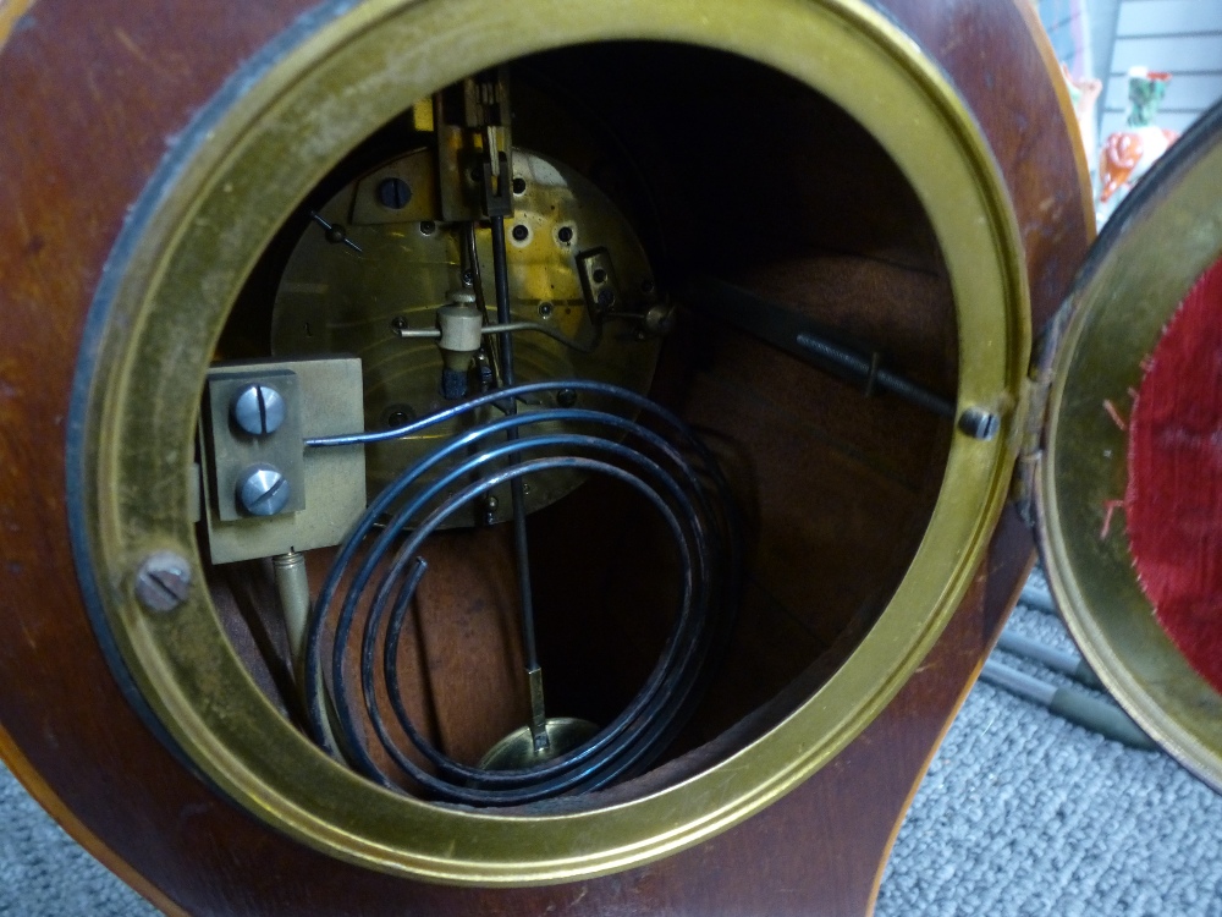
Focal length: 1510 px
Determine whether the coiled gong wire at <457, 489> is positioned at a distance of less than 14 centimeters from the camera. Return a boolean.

false

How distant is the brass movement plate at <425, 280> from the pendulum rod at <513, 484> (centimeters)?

4.2

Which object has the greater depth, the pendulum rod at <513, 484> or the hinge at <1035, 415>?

pendulum rod

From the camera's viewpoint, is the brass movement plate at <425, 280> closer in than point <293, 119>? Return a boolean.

false

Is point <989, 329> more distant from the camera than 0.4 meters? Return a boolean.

false

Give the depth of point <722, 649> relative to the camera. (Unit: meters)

0.309

